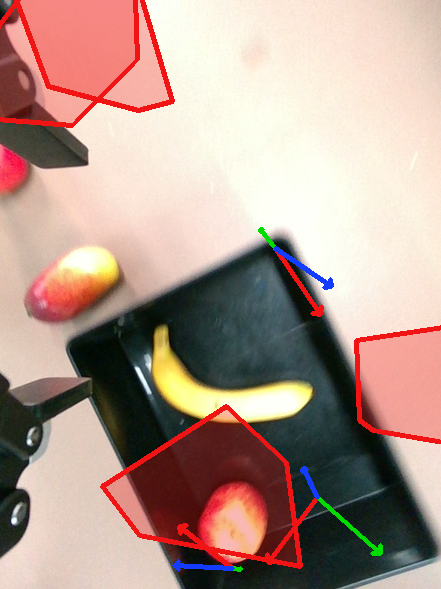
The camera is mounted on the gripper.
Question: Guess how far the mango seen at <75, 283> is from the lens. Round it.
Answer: Maybe 0.40m.

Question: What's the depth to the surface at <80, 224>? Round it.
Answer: That's 0.45m.

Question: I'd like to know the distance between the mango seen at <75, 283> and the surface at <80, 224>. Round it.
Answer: Close to 0.09m.

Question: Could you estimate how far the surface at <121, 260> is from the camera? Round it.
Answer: The surface at <121, 260> sits about 0.44m away.

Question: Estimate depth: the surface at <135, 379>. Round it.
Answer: I'd estimate 0.45m.

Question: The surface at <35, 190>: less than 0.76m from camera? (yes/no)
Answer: yes

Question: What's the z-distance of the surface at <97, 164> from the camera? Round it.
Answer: The depth is 0.44m.

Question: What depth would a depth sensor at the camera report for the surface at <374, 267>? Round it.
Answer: 0.40m from the camera.

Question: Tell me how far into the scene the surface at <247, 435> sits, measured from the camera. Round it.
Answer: I'd estimate 0.43m.

